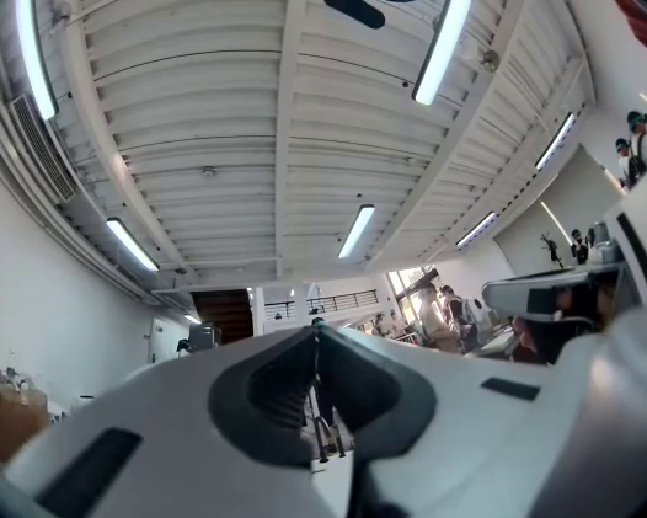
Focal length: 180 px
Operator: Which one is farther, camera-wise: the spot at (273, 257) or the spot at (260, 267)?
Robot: the spot at (260, 267)
